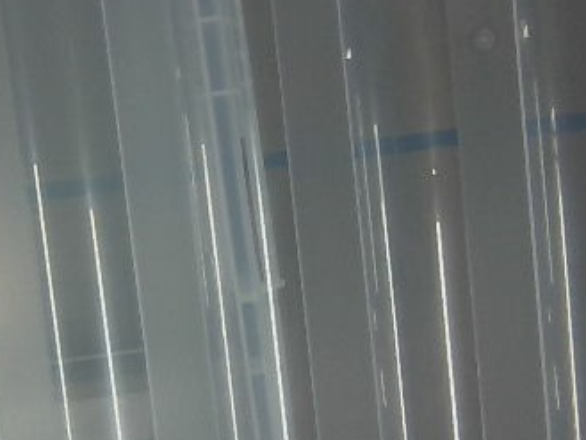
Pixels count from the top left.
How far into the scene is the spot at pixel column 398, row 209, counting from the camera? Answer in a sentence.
The camera is 49 centimetres from the spot at pixel column 398, row 209.

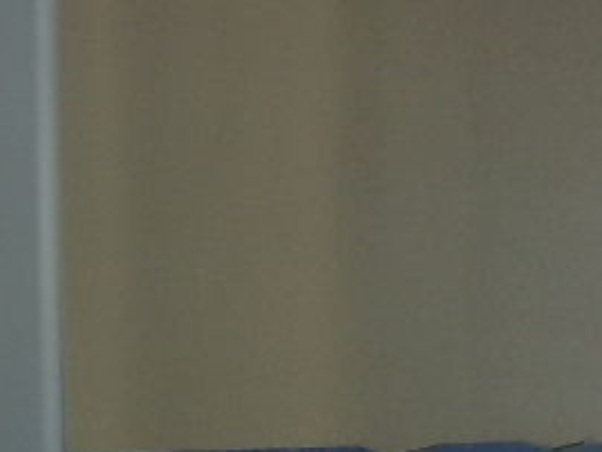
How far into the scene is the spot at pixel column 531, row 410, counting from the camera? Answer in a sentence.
The camera is 35 centimetres from the spot at pixel column 531, row 410.

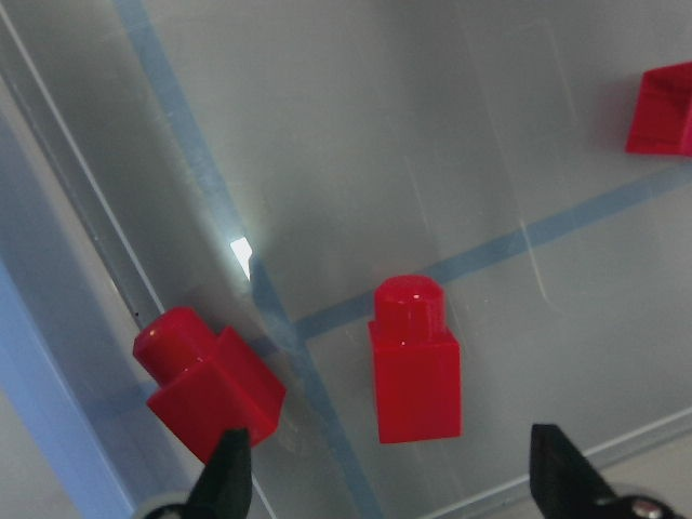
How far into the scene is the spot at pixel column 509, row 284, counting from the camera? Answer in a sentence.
The camera is 24 centimetres from the spot at pixel column 509, row 284.

